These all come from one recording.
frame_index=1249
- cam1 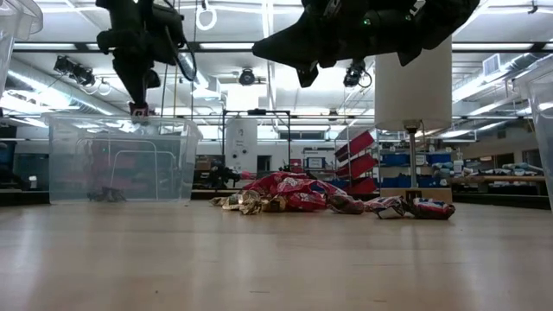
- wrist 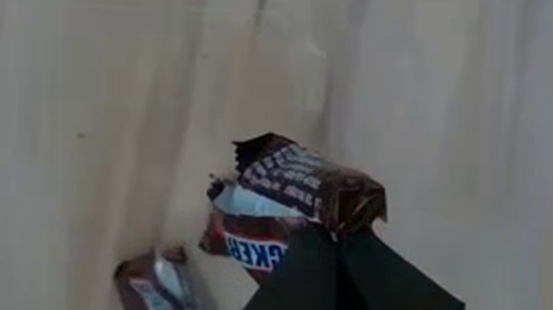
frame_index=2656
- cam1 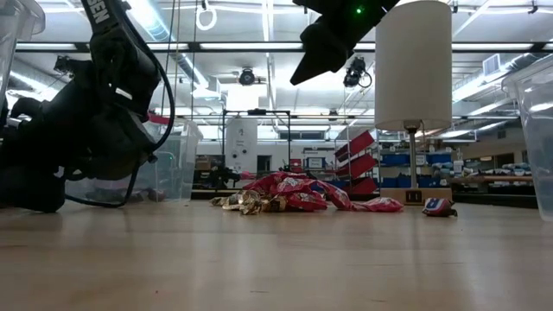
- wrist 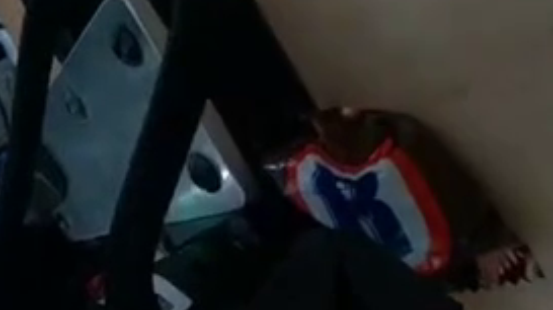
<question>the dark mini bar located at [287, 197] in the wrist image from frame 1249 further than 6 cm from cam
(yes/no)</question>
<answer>yes</answer>
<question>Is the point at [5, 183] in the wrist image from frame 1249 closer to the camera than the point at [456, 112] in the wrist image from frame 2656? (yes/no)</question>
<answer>no</answer>
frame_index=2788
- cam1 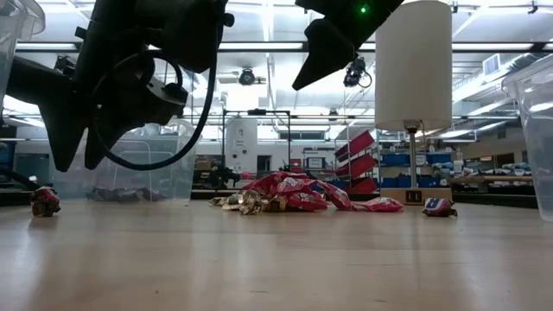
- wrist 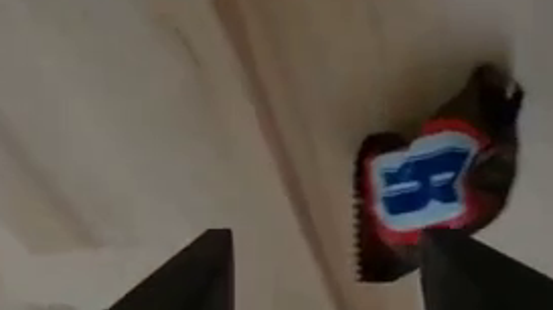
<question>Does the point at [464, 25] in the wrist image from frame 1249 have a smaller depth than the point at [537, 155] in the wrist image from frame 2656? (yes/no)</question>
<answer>no</answer>
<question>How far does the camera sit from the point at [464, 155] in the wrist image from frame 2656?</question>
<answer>10.6 cm</answer>
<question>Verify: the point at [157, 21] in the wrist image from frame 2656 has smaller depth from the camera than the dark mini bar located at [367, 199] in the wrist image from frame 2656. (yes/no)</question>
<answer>no</answer>
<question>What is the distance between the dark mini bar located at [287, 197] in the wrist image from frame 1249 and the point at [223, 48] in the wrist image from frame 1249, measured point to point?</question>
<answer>17.3 cm</answer>
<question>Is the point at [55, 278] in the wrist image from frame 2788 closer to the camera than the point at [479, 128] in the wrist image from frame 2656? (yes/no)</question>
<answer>no</answer>
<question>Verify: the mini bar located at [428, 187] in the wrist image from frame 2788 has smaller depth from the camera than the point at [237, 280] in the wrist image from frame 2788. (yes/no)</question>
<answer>yes</answer>
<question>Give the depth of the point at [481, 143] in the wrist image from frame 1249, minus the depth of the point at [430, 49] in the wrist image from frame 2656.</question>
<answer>19.3 cm</answer>
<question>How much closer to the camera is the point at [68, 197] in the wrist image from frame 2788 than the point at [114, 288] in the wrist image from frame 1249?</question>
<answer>10.7 cm</answer>
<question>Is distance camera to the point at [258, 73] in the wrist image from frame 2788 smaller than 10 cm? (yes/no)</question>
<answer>no</answer>
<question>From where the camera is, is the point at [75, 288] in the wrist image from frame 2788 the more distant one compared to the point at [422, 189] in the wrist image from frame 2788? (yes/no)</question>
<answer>yes</answer>
